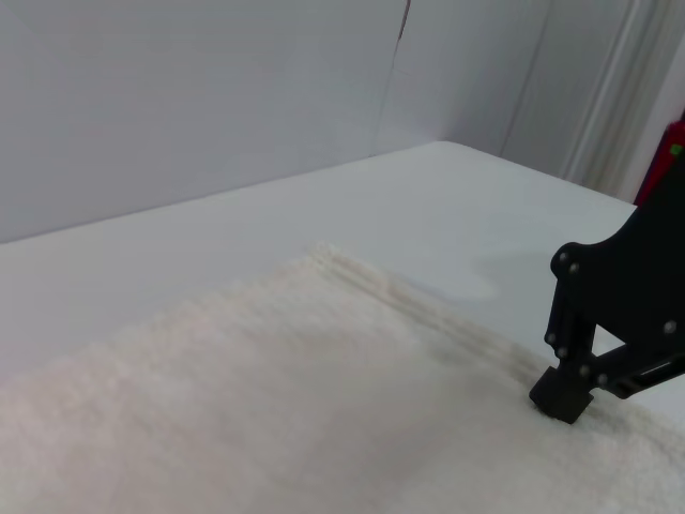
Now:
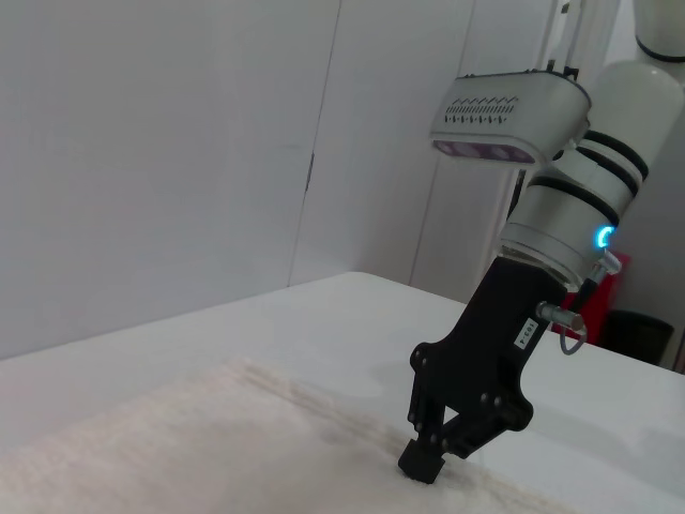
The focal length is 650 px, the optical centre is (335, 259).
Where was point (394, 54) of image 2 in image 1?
out of view
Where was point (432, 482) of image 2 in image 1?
[575, 422]
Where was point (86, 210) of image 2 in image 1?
[134, 50]
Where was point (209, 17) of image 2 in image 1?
out of view
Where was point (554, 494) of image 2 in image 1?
out of view
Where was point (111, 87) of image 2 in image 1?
out of view
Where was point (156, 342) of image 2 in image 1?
[223, 220]
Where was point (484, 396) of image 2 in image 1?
[669, 326]
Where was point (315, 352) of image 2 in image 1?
[408, 240]
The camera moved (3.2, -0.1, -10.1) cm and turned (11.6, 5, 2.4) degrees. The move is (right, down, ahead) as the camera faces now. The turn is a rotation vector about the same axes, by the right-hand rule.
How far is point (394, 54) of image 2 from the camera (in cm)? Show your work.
Match in image 1: out of view, so can't triangulate
Estimated depth ≈ 81.7 cm
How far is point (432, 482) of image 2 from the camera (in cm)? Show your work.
Match in image 1: (575, 422)
Lens distortion: small
Without the rotation = (575, 422) rotated by (-11.6, -5, -2.4) degrees = (537, 554)
Shift in x = 537 - 432 = 105 px
Pixels from centre = 537 - 335 = 202 px
Depth = (focal length · move right - pixels from centre · move ahead) / shift = (650 · 3.2 - 202 · (-10.1)) / 105 = (2080 - (-2040.2)) / 105 = 4120.2 / 105 = 39.2 cm
